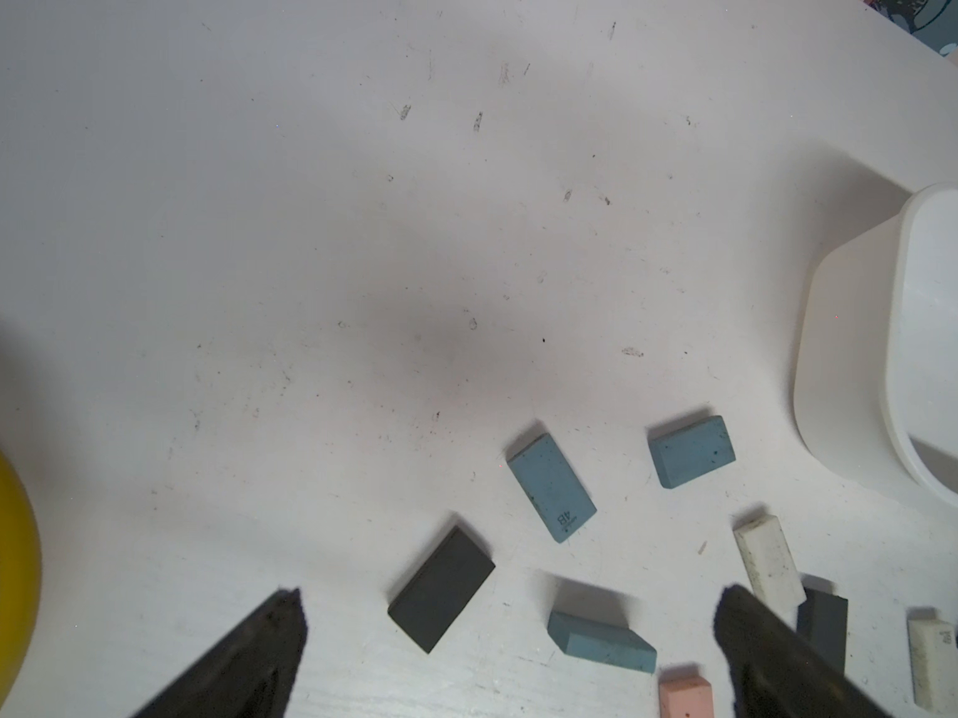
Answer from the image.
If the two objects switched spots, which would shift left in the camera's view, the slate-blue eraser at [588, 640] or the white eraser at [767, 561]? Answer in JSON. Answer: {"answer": "the white eraser"}
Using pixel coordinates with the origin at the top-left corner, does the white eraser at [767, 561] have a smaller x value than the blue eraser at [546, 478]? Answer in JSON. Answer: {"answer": "no"}
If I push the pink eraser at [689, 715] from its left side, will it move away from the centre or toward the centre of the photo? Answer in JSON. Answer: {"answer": "away from the centre"}
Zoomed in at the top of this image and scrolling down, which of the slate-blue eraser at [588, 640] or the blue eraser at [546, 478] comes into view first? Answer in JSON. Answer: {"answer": "the blue eraser"}
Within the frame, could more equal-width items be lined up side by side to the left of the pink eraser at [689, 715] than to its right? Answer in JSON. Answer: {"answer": "yes"}
